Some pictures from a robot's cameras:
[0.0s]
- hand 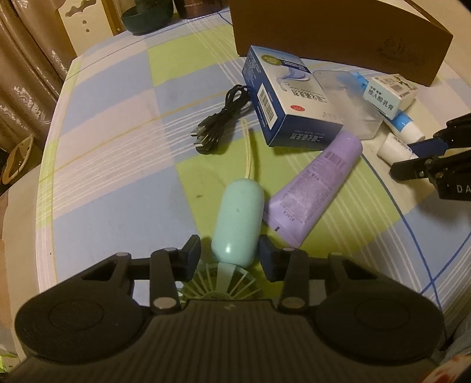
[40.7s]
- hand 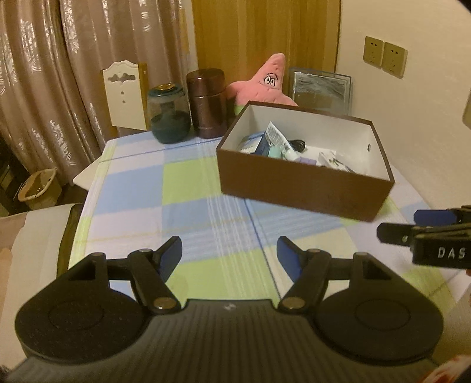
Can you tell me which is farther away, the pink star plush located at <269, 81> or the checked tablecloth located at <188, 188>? the pink star plush
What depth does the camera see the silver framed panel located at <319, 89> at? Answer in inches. 25.4 inches
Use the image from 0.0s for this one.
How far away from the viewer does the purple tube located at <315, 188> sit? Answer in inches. 6.5 inches
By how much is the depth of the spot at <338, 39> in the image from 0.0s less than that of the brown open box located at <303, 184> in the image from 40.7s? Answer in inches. 6.4 inches
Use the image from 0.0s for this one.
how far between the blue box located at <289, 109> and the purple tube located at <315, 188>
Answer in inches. 2.6 inches
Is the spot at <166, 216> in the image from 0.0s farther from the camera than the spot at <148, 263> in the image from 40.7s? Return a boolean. true
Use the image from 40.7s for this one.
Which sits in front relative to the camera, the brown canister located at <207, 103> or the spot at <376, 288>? the spot at <376, 288>
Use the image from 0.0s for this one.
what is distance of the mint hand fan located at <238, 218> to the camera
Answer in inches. 5.8 inches
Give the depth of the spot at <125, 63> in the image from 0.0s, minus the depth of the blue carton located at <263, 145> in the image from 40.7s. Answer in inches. -6.9 inches
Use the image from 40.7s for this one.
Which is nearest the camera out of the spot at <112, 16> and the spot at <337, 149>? the spot at <337, 149>
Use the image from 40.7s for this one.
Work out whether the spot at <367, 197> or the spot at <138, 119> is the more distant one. the spot at <138, 119>
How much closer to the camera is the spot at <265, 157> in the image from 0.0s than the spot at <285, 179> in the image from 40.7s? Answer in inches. 7.4 inches
